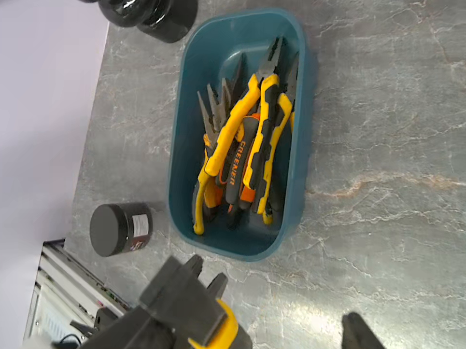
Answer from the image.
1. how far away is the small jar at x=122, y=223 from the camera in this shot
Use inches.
Roughly 17.8 inches from the viewpoint.
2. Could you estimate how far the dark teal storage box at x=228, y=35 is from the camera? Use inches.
It's 15.5 inches away.
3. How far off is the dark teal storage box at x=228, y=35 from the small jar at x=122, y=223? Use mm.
277 millimetres or so.
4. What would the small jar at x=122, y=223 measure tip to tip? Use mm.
Roughly 86 millimetres at its longest.
